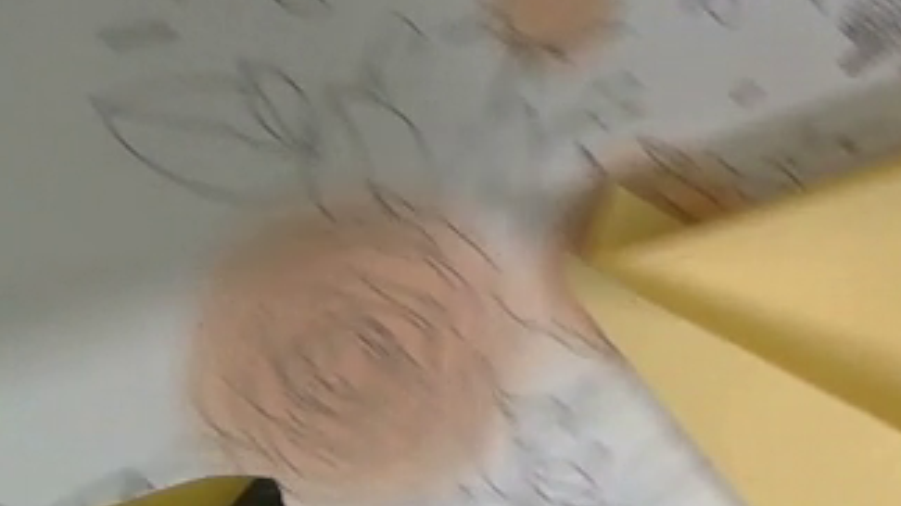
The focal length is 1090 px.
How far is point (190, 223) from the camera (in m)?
0.13
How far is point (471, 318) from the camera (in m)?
0.15
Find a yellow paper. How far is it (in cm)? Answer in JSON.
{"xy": [880, 332], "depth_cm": 15.4}
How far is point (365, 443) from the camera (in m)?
0.14
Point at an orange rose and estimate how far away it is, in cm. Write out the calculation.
Location: (354, 332)
Edges: (193, 355), (504, 355)
Apparent size = 504 - 193 = 311 px
Real size: about 4.0 cm
Distance from the camera = focal length * real size / apparent size = 1090 * 4.0 / 311 = 14.0 cm
